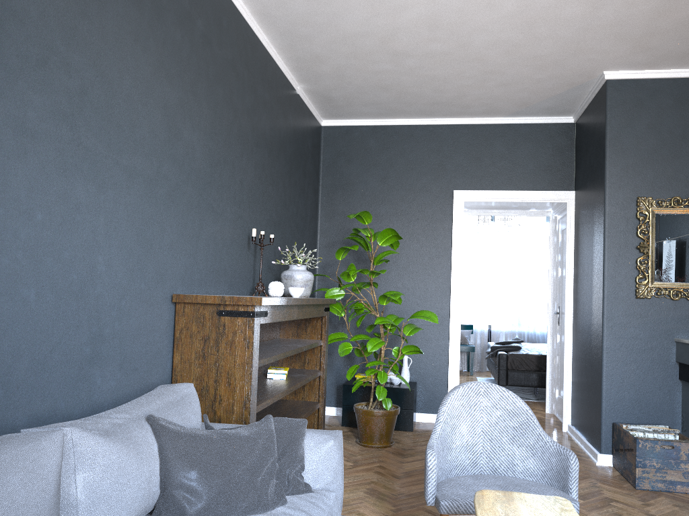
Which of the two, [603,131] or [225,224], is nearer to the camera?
[225,224]

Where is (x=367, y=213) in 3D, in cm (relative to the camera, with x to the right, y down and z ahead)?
(19, -44, 489)

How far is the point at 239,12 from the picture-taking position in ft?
12.2

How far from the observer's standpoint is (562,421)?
5614mm

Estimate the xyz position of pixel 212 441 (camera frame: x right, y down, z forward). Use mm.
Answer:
(-448, 595, 2034)

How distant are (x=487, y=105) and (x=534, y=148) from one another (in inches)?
27.1

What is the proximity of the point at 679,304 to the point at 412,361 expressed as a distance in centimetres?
241

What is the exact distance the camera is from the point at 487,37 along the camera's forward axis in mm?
4082

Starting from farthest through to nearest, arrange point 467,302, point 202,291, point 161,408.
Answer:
point 467,302 > point 202,291 > point 161,408

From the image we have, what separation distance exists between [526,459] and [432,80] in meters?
3.30

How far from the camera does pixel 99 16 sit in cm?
226

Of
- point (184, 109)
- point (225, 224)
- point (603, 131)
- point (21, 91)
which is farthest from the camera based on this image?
point (603, 131)

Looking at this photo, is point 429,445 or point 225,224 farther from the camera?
point 225,224

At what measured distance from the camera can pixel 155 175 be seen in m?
2.72

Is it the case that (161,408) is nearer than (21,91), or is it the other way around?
(21,91)

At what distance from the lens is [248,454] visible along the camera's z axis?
2.08m

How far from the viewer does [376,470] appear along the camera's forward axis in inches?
162

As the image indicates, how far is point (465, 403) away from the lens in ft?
8.98

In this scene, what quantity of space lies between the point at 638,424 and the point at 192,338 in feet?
10.7

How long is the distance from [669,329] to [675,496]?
1.24 metres

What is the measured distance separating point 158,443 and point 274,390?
1588 millimetres

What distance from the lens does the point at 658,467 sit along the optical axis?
3.87 m

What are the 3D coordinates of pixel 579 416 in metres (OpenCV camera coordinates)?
(2.06, 1.31, 5.22)
